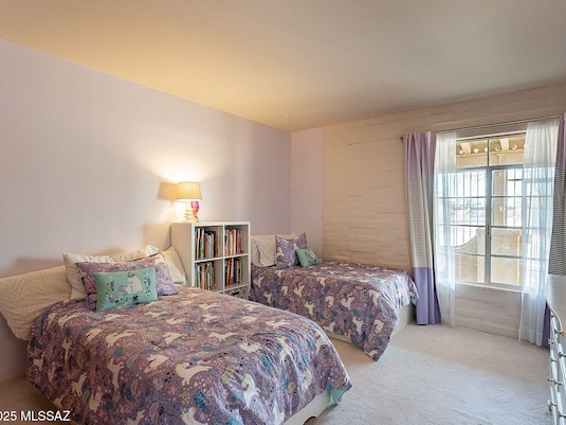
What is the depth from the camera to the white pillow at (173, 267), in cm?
297.1
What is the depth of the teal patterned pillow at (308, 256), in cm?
387.1
